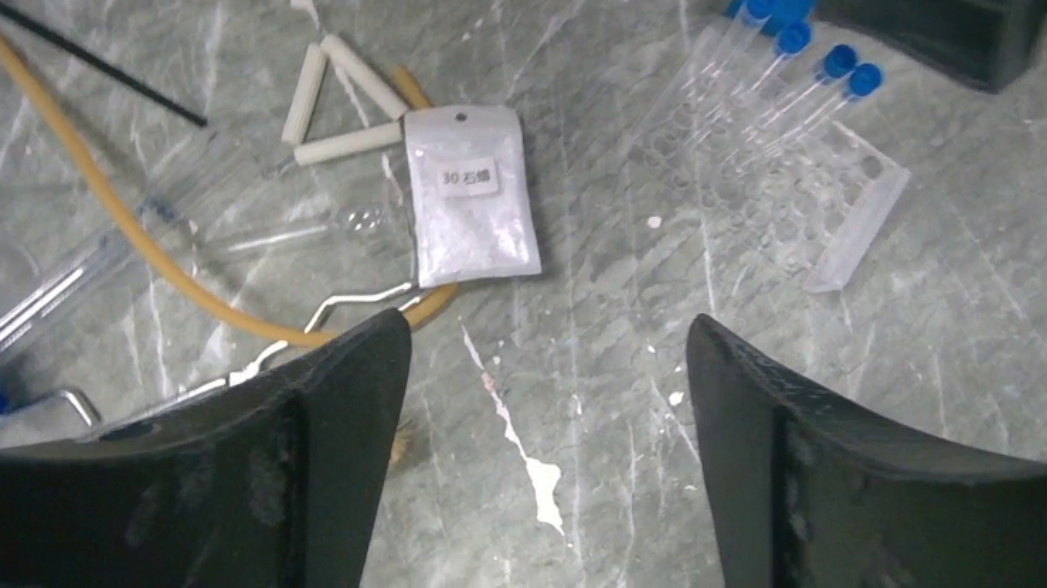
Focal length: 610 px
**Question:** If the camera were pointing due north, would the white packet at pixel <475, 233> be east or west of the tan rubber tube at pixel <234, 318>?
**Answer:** east

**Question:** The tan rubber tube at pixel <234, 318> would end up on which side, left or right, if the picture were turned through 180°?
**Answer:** right

